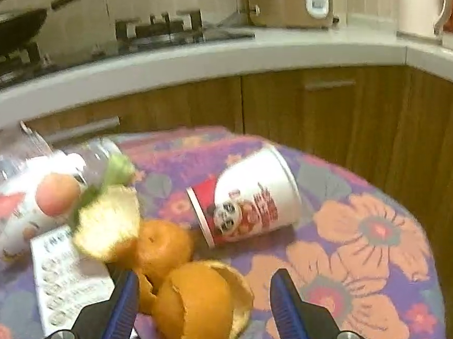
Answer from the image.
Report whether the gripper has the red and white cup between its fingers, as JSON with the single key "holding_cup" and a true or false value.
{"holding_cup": false}
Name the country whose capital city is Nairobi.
Kenya
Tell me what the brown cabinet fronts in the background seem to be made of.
The cabinet fronts seem to be made of wood or a wood-look material.
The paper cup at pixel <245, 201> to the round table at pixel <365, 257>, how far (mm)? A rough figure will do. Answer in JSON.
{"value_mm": 108}
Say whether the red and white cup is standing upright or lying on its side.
lying on its side
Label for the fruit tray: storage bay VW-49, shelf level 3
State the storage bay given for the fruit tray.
VW-49
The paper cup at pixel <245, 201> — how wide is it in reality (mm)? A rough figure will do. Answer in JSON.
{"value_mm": 75}
